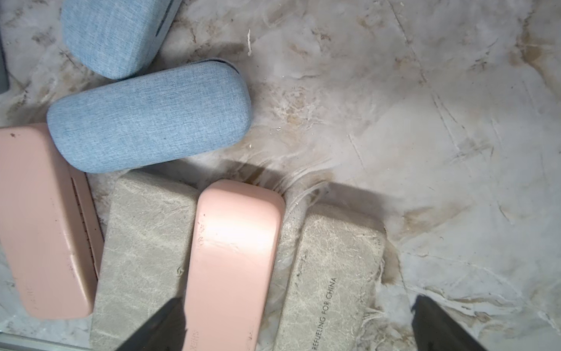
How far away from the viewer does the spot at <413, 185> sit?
0.212 m

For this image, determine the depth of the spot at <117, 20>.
0.180 m

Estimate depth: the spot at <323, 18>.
0.192 m

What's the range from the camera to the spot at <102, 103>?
0.195 m

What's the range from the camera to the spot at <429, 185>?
0.210 m

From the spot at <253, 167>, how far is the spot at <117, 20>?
0.135 m

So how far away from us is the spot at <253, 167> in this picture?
0.228 m

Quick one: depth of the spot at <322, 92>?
0.205 m

